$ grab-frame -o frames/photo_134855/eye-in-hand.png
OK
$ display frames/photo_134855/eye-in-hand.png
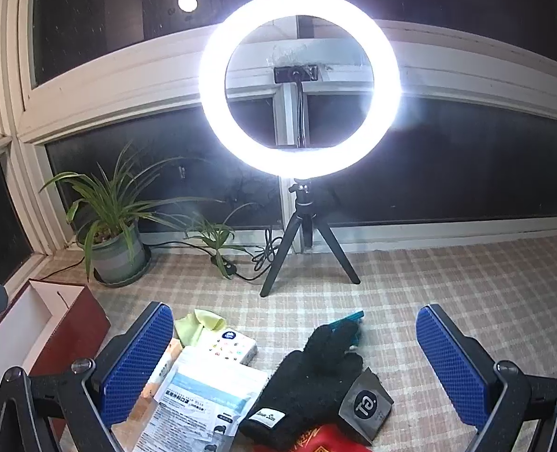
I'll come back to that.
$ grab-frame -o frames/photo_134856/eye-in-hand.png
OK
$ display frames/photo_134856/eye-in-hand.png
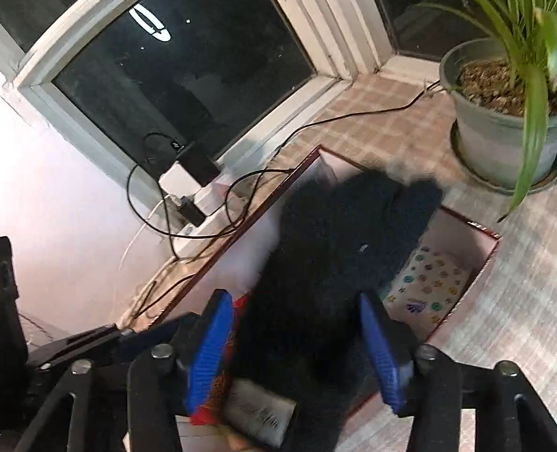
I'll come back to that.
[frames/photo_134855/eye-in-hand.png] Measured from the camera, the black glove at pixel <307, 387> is thirty-one centimetres away.
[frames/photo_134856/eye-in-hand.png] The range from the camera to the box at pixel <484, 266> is fourteen centimetres.
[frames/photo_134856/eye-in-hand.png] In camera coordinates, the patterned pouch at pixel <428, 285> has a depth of twenty-one centimetres.
